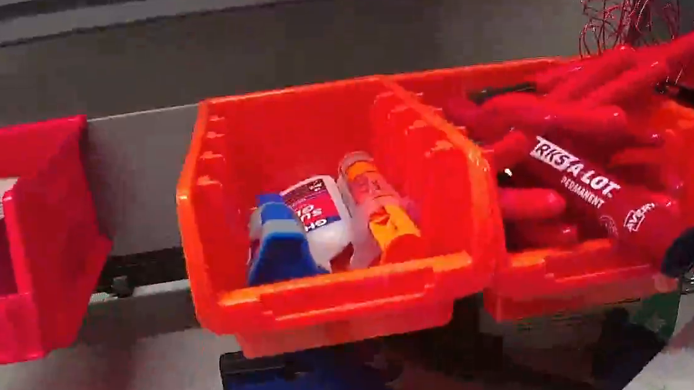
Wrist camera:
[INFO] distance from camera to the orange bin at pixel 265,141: 33 centimetres
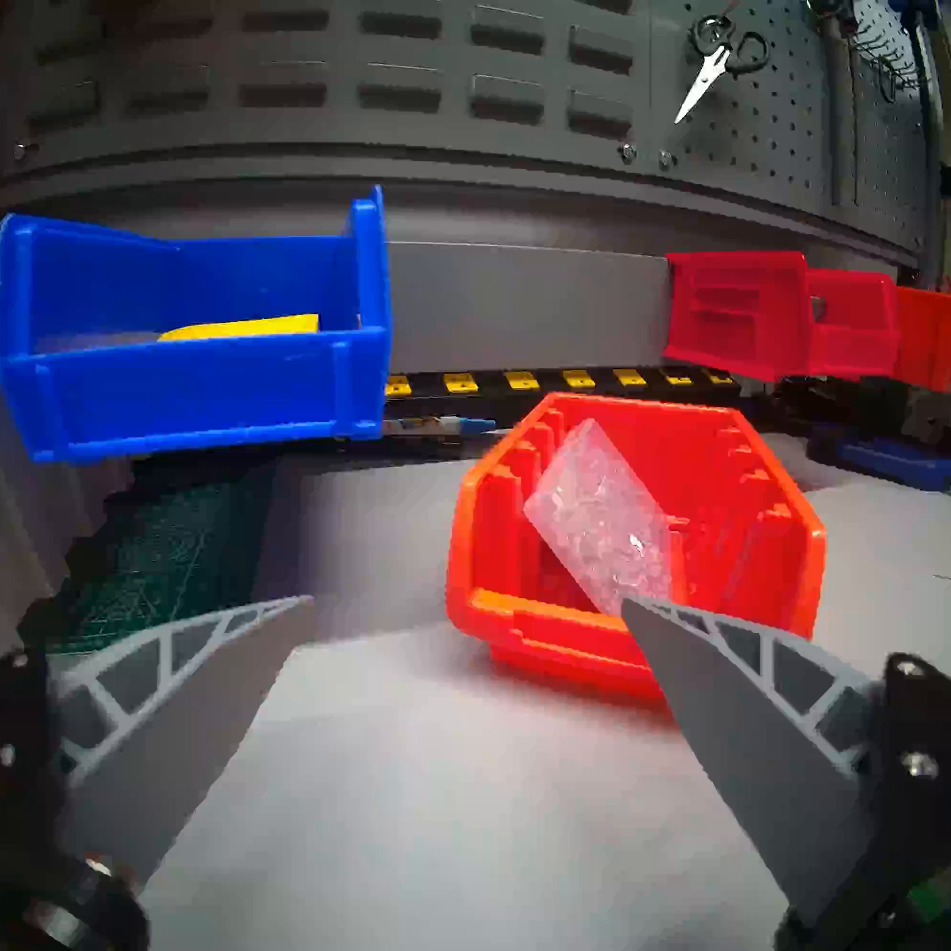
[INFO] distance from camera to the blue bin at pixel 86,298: 14 centimetres
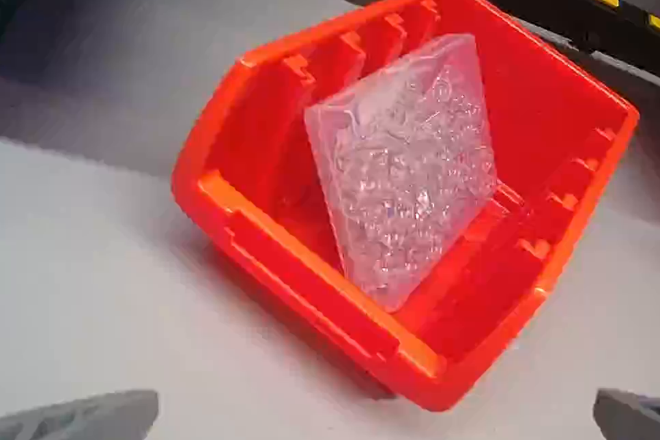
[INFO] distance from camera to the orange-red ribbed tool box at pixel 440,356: 19 centimetres
